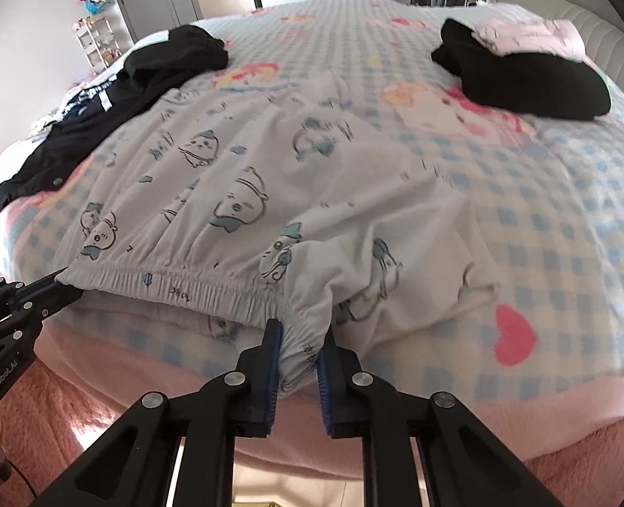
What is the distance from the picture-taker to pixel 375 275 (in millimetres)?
118

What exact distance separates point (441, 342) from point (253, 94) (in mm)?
296

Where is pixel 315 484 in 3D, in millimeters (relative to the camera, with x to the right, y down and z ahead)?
(19, 507, 430)

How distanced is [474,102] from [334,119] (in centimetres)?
25.8

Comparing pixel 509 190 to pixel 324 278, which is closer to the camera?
pixel 324 278

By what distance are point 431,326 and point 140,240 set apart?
175 mm

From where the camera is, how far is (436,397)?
0.219ft

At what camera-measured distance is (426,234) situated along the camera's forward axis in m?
0.121

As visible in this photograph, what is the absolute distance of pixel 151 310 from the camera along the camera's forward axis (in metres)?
0.147

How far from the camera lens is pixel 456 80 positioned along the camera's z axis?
307mm

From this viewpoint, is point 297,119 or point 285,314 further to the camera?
point 297,119

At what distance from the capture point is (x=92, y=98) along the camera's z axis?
359 mm

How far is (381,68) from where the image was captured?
0.322 m

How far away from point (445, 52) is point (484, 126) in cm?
21.1

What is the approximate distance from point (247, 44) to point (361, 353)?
2.289ft

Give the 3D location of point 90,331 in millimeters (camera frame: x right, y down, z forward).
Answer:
(-161, 57, 141)

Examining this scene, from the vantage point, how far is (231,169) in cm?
15.2

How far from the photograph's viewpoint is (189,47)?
1.222 feet

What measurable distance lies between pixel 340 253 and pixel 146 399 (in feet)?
0.305

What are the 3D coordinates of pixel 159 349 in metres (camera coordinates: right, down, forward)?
(-0.094, 0.059, 0.140)

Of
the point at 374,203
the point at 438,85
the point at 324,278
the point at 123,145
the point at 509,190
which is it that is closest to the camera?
the point at 324,278

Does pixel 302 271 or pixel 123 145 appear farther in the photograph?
pixel 123 145

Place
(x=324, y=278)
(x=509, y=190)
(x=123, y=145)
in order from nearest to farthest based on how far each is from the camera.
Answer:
(x=324, y=278) < (x=509, y=190) < (x=123, y=145)
